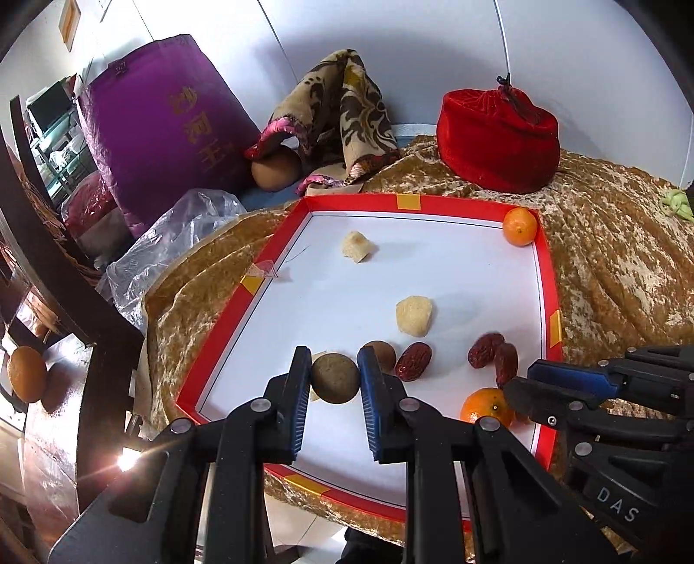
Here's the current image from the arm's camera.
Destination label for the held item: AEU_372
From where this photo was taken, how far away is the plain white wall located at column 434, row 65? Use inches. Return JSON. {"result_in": 11.2}
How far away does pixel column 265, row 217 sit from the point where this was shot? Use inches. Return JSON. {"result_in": 11.7}
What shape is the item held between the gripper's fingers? It is round, like a ball.
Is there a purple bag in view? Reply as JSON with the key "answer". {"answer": "yes"}
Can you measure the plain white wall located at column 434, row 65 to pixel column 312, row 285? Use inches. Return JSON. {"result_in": 14.9}
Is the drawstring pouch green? No, it's red.
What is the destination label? AEU_372
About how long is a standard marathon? A marathon is about 42.2 kilometres long.
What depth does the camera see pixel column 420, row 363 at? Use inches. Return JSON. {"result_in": 6.3}
